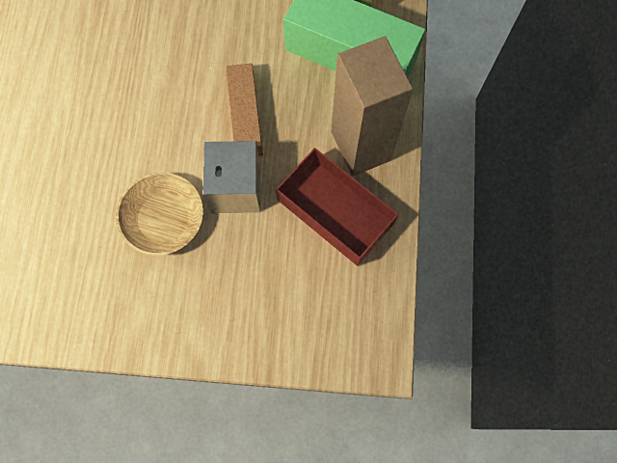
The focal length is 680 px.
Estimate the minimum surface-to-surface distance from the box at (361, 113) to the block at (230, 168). approximately 9.8 cm
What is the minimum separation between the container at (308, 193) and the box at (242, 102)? approximately 5.1 cm
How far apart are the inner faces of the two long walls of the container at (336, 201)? approximately 6.7 cm
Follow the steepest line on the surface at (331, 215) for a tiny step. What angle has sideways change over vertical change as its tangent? approximately 90°
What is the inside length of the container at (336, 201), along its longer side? approximately 12.4 cm
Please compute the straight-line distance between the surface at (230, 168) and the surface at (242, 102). approximately 10.8 cm
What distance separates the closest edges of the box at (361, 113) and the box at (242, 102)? approximately 8.8 cm
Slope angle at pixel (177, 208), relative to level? approximately 0°
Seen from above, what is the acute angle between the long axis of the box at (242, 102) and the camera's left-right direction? approximately 83°
